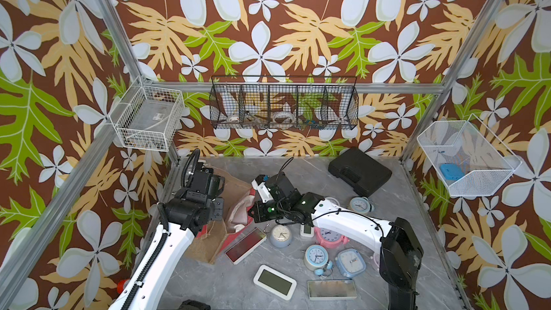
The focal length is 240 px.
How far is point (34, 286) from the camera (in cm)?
52.9
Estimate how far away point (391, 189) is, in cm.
110.9
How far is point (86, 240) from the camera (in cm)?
67.8
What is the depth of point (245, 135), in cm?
116.3
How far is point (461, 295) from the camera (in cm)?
85.2
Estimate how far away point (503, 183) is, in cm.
70.1
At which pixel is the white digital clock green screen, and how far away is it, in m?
(278, 284), 0.799 m
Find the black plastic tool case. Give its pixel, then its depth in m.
(362, 173), 1.090 m
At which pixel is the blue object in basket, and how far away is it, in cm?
(451, 171), 81.9 cm
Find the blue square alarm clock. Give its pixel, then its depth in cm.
(350, 263), 85.7 cm
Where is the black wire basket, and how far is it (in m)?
(331, 102), 0.983 m
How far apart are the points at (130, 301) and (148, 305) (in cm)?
2.9
